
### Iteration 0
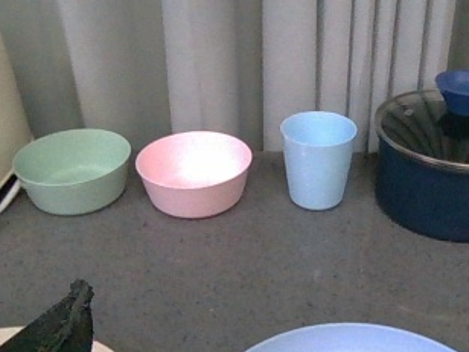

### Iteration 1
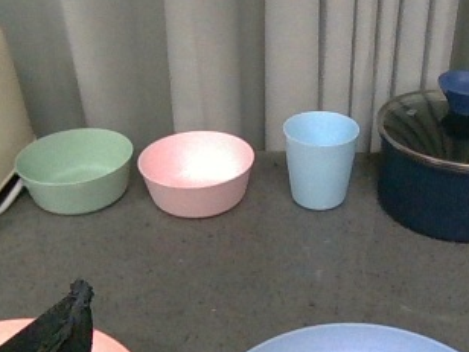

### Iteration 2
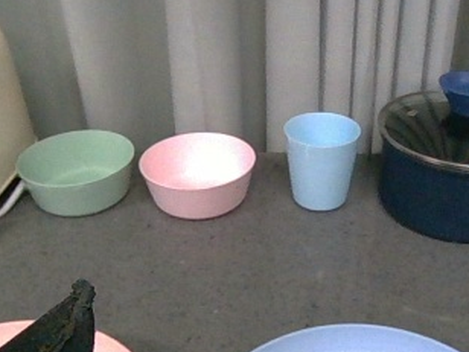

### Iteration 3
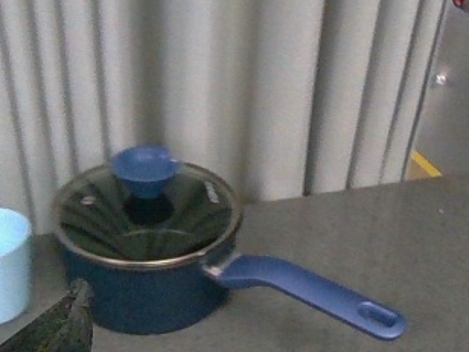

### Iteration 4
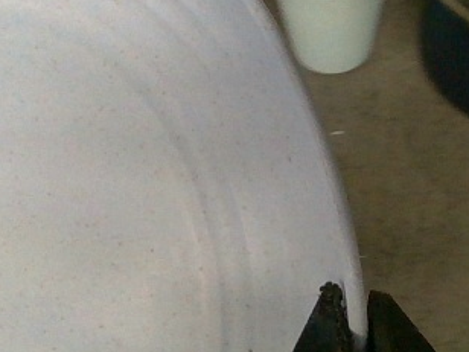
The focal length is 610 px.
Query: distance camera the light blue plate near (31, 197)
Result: roughly 147 mm
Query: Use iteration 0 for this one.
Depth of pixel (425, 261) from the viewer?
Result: roughly 538 mm
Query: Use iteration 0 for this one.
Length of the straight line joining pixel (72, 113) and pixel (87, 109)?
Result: roughly 55 mm
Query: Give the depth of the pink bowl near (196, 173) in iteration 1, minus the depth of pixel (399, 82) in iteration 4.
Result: 253 mm
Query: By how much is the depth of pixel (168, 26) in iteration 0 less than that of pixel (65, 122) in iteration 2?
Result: 111 mm
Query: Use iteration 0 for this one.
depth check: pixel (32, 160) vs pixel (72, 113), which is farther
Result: pixel (72, 113)
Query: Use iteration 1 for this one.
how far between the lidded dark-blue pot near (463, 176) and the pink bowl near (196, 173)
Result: roughly 288 mm
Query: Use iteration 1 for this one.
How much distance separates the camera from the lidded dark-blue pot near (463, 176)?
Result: roughly 517 mm
